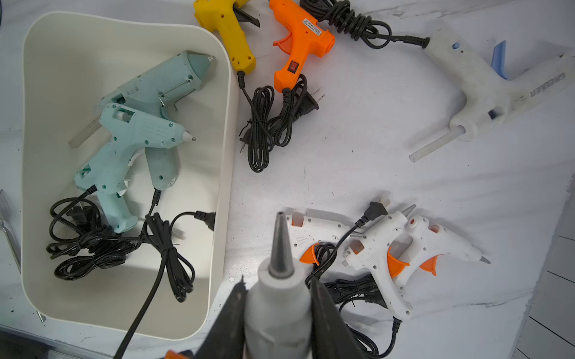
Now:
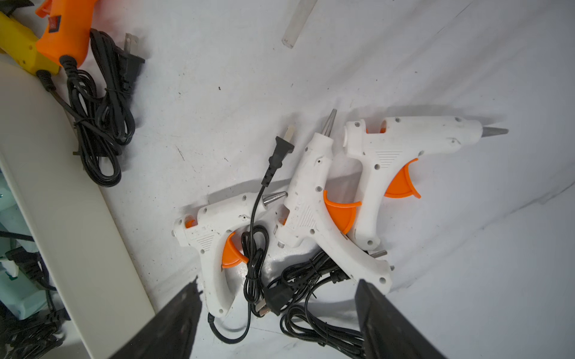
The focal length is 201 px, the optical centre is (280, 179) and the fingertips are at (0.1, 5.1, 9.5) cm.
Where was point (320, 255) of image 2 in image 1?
[363, 281]
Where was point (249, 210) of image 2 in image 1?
[340, 235]
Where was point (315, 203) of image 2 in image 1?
[384, 252]
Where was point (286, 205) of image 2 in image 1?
[363, 243]
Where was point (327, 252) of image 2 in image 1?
[378, 283]
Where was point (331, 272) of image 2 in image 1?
[365, 294]
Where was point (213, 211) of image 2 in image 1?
[316, 224]
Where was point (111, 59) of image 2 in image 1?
[303, 98]
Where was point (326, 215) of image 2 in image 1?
[385, 261]
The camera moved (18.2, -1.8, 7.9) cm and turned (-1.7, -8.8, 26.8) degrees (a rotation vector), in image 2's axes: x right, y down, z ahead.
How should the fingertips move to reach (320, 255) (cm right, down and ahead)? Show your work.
In image 1: (363, 281)
Lens distortion: small
Corrected for the turn = (363, 281) rotated by (1.7, 8.8, -26.8) degrees = (440, 224)
Disparity in x = 440 - 320 = 120 px
Pixels from centre = 440 - 280 = 160 px
Depth = (focal length * move right - pixels from centre * move ahead) / disparity = (201 * 18.2 - 160 * 7.9) / 120 = (3658.2 - 1264) / 120 = 2394.2 / 120 = 20.0 cm
Right of the camera: about 4.0 cm
Down from the camera: about 7.1 cm
Offset = (right, down, depth) - fingertips = (4.0, 7.1, 20.0) - (0.1, 5.1, 9.5) = (3.9, 2.0, 10.5) cm
If I closed now, would that point be between the fingertips? no
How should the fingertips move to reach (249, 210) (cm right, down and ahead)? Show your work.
In image 1: (340, 235)
Lens distortion: small
Corrected for the turn = (340, 235) rotated by (1.7, 8.8, -26.8) degrees = (393, 190)
Disparity in x = 393 - 249 = 144 px
Pixels from centre = 393 - 280 = 113 px
Depth = (focal length * move right - pixels from centre * move ahead) / disparity = (201 * 18.2 - 113 * 7.9) / 144 = (3658.2 - 892.7) / 144 = 2765.5 / 144 = 19.2 cm
Right of the camera: about -3.0 cm
Down from the camera: about 2.8 cm
Offset = (right, down, depth) - fingertips = (-3.0, 2.8, 19.2) - (0.1, 5.1, 9.5) = (-3.1, -2.3, 9.7) cm
If I closed now, would that point be between the fingertips? no
